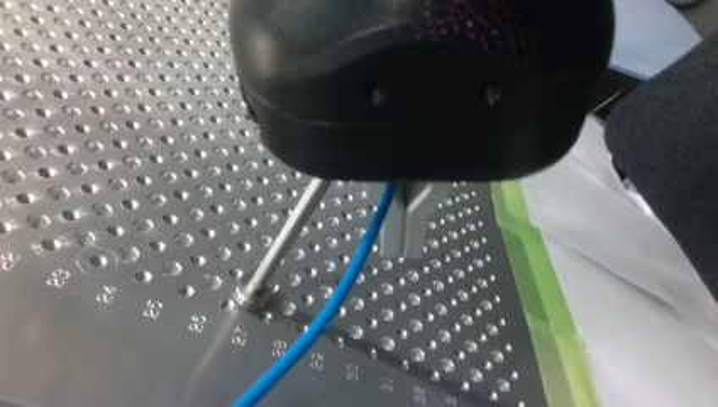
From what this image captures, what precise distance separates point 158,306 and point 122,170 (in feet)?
0.28

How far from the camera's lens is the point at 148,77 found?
1.112 feet

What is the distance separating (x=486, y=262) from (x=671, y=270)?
339 millimetres

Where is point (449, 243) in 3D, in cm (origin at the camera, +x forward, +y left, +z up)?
(38.2, -6.3, -1.8)

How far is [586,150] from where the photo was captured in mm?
767

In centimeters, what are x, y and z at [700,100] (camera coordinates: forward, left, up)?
(74.3, -48.3, 17.1)

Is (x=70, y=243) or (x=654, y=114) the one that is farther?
(x=654, y=114)

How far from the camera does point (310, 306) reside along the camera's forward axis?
275mm

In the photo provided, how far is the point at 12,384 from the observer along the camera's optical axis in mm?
182

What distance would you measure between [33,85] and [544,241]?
0.40 meters

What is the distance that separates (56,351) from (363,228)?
0.631 feet

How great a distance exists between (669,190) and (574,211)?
0.933 ft

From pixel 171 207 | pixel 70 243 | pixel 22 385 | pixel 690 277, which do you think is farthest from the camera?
pixel 690 277

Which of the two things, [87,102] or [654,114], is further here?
[654,114]

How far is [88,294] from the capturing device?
0.717ft

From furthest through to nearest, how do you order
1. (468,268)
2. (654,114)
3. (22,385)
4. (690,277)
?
(654,114)
(690,277)
(468,268)
(22,385)

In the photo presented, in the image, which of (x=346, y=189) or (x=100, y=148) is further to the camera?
(x=346, y=189)

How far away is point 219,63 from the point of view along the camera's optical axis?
394 millimetres

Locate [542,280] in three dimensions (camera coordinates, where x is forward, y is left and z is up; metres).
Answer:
(0.414, -0.143, -0.049)

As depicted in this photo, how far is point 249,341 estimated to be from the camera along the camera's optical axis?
24.2 centimetres

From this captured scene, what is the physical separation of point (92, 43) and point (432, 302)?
0.28m

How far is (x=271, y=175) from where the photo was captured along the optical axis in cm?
33.2

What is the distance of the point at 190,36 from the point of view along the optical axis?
1.308 ft
